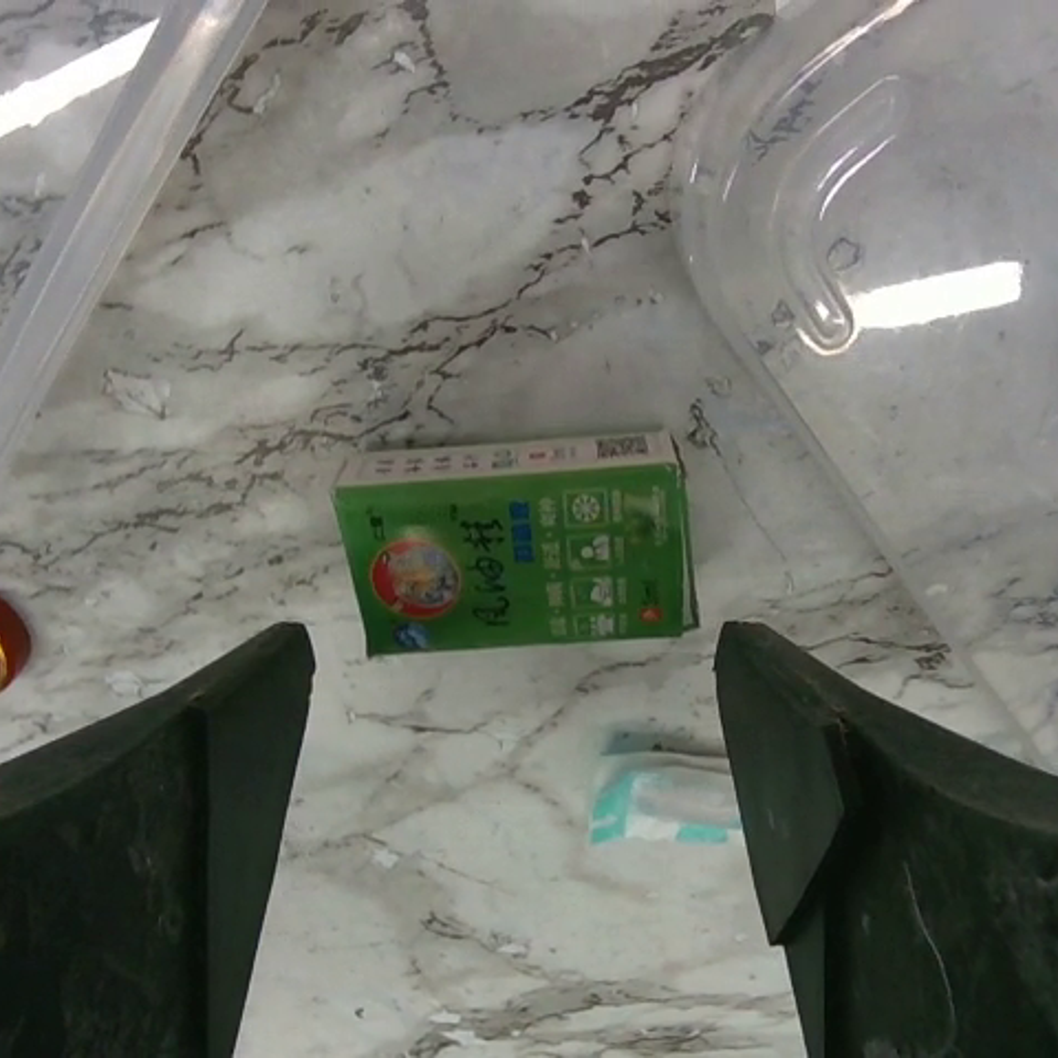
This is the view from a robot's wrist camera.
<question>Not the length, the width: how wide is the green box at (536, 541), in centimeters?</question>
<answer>3.4</answer>
